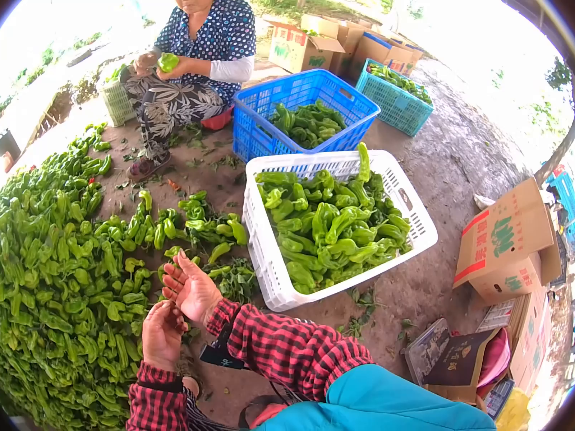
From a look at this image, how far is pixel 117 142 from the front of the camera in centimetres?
96.3

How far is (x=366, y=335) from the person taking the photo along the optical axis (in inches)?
29.83

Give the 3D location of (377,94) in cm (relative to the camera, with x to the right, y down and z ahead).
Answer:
(63.4, -84.5, 128.4)

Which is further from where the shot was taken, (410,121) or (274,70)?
(274,70)

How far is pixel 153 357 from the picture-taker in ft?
0.812

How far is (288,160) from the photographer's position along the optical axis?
2.183ft

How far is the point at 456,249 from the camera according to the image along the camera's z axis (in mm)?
1035

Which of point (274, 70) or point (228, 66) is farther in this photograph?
point (274, 70)

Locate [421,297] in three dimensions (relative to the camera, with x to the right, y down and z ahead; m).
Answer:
(0.662, 0.396, 0.884)

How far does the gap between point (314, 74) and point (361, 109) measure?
314 millimetres

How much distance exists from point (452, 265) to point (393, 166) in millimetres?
724

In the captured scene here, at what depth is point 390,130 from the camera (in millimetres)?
1442

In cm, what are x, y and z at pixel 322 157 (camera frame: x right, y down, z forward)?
(11.8, -19.4, 71.8)

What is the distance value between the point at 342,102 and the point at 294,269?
0.947 meters

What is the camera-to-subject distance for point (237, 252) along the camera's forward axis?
2.646ft

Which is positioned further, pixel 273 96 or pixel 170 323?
pixel 273 96

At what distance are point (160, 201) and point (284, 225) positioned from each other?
58.9cm

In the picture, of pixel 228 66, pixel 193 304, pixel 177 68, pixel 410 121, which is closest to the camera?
pixel 193 304

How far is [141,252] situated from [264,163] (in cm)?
61.3

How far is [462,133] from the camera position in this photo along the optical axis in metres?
1.827

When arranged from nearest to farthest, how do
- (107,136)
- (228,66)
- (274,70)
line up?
(228,66), (107,136), (274,70)

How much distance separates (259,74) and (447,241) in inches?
69.25

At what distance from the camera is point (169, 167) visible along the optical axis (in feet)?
2.987
